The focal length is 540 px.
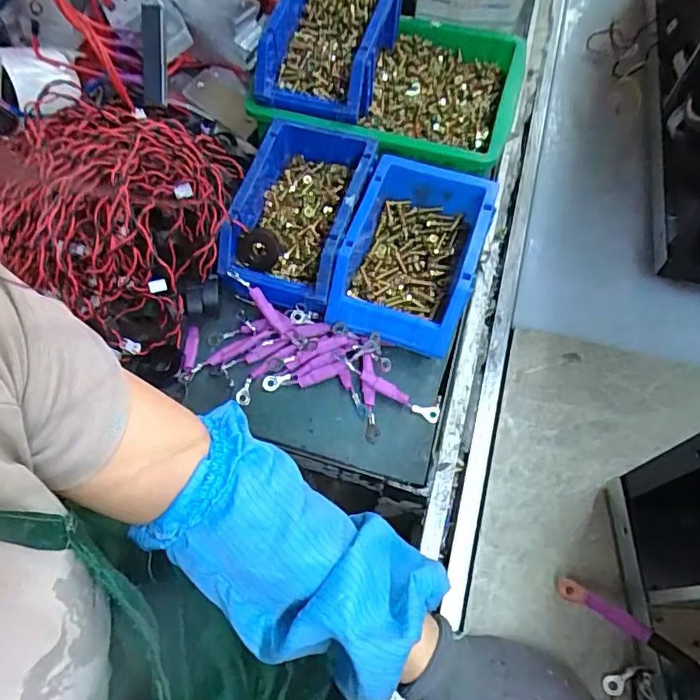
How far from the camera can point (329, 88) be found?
52.6cm

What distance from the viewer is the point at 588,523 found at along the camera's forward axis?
43.6 centimetres

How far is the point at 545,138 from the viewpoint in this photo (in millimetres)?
652

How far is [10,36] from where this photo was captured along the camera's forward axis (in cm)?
55.4

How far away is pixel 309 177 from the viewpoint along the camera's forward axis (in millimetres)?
518

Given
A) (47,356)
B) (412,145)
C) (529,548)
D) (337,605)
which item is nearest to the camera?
(47,356)

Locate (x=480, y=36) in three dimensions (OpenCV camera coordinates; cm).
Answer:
(14.0, -33.9, 60.7)

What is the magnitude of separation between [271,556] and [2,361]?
0.20 m

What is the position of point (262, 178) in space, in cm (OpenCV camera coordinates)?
(-8.5, -16.5, 51.9)

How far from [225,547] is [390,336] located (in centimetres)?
21.6

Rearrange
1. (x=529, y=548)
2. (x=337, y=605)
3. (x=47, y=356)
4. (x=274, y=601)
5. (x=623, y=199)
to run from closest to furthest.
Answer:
(x=47, y=356)
(x=337, y=605)
(x=274, y=601)
(x=529, y=548)
(x=623, y=199)

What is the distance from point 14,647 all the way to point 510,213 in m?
0.57

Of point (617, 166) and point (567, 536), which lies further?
point (617, 166)

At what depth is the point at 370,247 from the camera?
0.49 meters

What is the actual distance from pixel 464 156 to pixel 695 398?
294mm

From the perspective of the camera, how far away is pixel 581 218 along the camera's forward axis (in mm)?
592

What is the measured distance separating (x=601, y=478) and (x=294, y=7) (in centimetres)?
52.3

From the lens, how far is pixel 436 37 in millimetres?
611

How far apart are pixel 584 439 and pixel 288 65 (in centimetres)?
43.8

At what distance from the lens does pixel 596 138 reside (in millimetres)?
640

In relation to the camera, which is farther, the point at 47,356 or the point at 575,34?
the point at 575,34

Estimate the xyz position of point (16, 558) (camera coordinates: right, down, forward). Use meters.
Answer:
(-0.143, 0.089, 0.217)

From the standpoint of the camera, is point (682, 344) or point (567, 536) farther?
point (682, 344)
